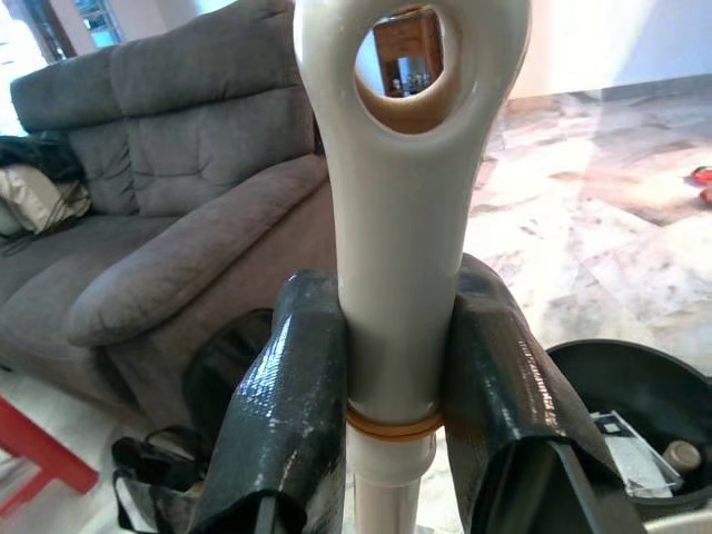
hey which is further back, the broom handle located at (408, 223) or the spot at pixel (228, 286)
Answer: The spot at pixel (228, 286)
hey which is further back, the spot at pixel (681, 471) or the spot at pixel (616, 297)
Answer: The spot at pixel (616, 297)
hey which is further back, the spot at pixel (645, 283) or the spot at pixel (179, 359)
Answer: The spot at pixel (645, 283)
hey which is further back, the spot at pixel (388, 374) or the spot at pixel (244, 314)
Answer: The spot at pixel (244, 314)
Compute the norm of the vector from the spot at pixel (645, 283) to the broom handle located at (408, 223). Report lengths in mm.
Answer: 1390 mm
